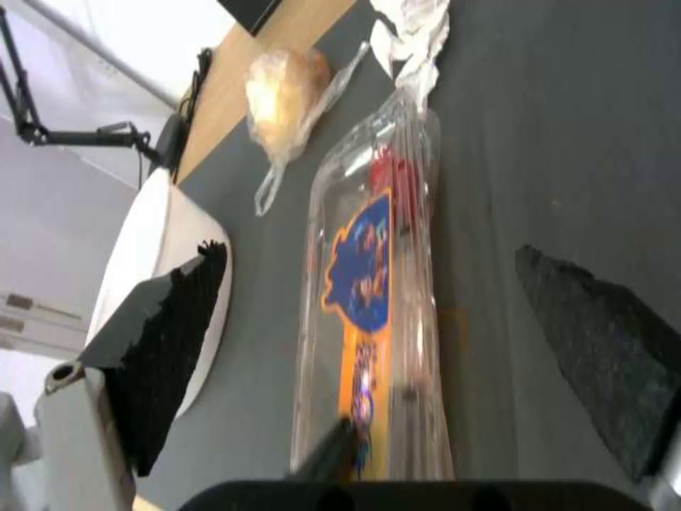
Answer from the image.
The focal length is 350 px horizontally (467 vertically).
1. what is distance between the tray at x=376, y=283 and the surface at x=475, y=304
~5.5 centimetres
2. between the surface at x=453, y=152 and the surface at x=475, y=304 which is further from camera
the surface at x=453, y=152
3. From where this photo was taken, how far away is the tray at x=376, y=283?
~19.3 centimetres
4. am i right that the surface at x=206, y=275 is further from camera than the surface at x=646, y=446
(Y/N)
Y
